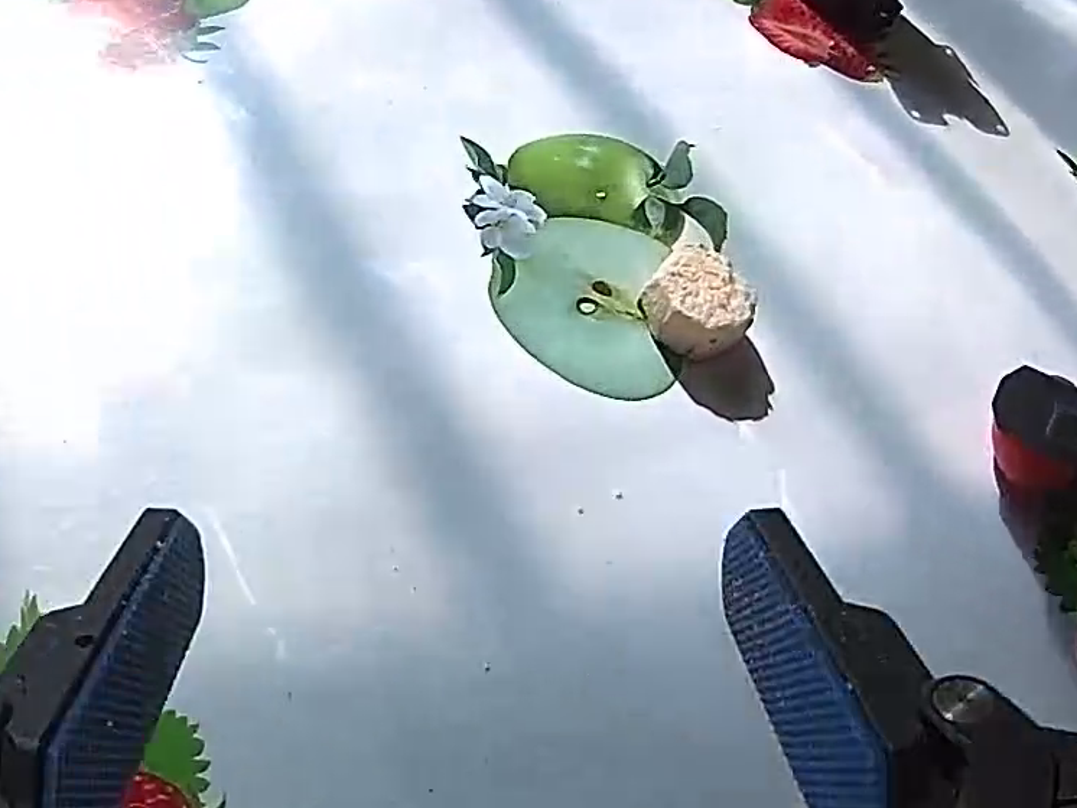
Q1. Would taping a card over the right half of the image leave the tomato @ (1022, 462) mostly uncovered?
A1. No

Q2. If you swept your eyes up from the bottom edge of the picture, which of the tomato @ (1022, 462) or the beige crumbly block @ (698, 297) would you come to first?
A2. The tomato

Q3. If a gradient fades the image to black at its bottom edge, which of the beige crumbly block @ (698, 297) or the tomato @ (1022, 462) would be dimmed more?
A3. The tomato

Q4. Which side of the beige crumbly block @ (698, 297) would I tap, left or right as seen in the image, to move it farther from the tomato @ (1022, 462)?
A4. Right

